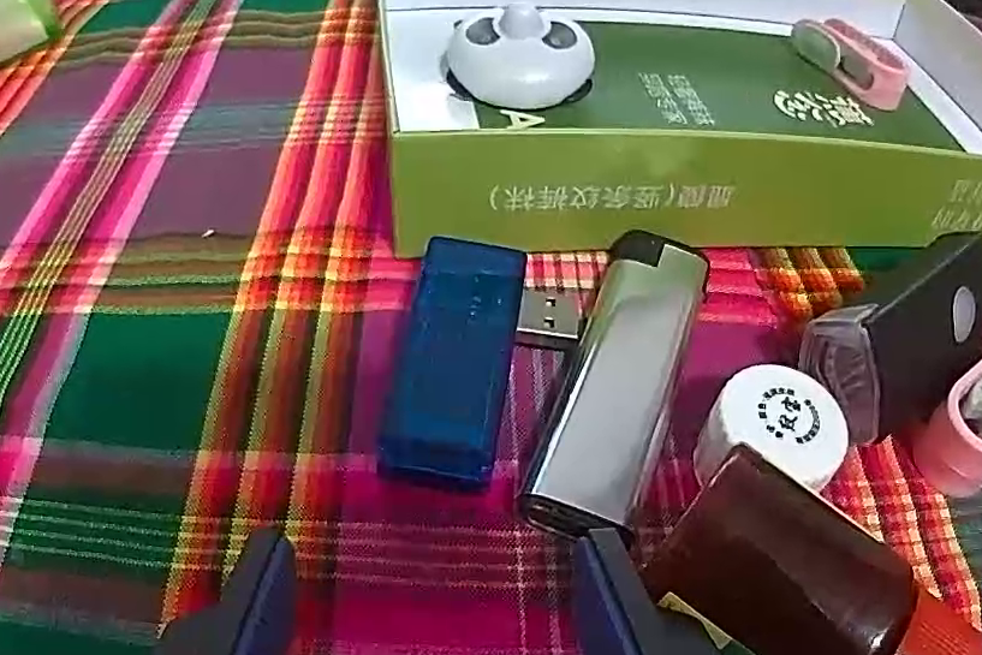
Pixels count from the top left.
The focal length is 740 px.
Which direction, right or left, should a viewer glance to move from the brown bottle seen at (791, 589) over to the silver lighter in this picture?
left
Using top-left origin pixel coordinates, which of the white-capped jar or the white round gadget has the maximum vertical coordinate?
the white-capped jar
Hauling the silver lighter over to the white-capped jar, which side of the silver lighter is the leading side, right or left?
right
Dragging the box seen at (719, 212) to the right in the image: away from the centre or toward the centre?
away from the centre
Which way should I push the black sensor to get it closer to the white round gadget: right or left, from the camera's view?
left
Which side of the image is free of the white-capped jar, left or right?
left
